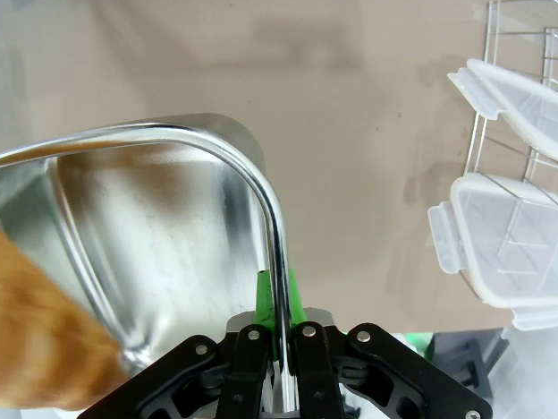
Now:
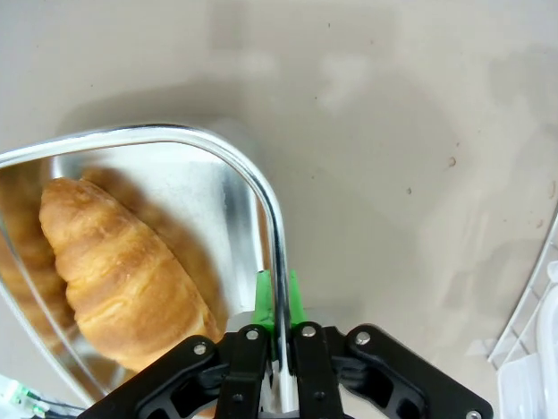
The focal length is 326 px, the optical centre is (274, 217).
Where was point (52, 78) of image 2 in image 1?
[196, 60]
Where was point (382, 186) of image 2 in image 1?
[364, 125]
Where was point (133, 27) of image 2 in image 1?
[248, 42]
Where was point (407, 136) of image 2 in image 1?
[375, 101]
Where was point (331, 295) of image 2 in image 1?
[339, 186]
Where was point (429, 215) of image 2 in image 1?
[389, 142]
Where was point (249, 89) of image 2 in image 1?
[304, 77]
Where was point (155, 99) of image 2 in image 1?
[257, 78]
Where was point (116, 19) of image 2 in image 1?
[239, 36]
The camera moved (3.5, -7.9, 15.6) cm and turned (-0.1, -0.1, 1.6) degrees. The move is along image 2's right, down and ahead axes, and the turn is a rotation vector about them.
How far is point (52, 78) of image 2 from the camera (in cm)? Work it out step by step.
Same point in image 1: (196, 60)
Lens distortion: too large to triangulate
Estimated depth ~ 12.9 cm
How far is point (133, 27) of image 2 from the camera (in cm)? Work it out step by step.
Same point in image 1: (248, 42)
Lens distortion: too large to triangulate
Estimated depth ~ 11.9 cm
